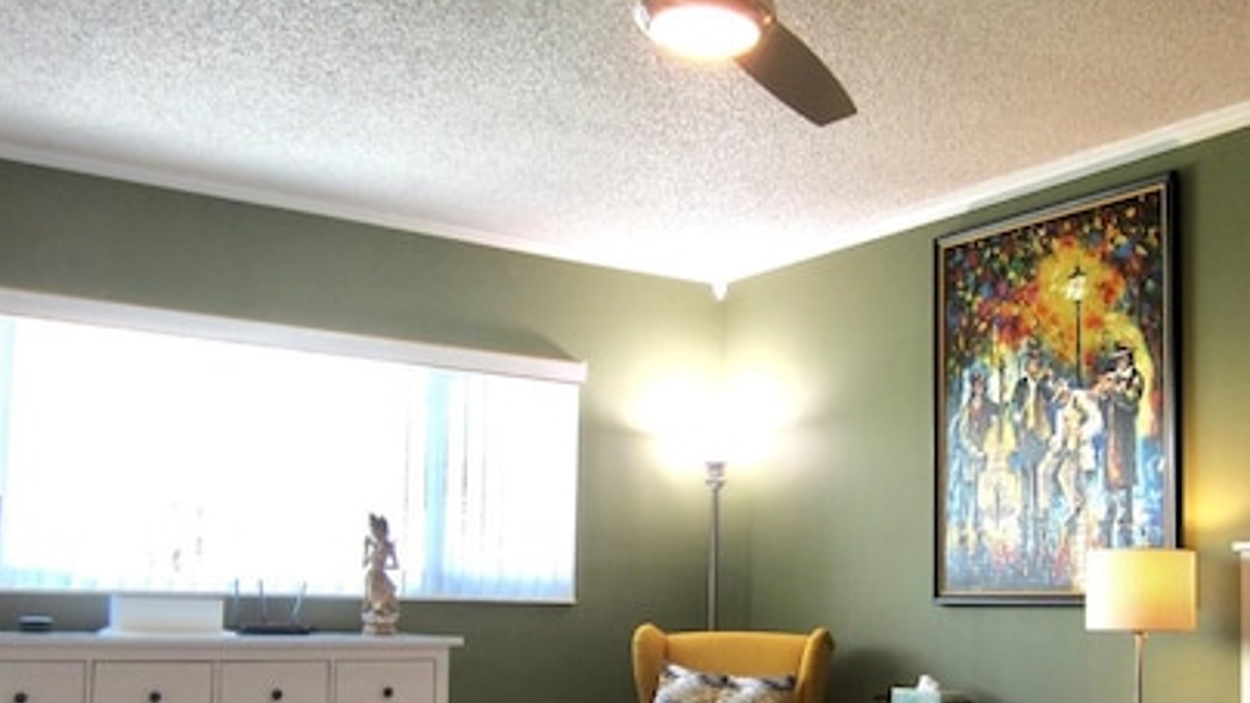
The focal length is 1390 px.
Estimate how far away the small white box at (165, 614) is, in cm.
416.0
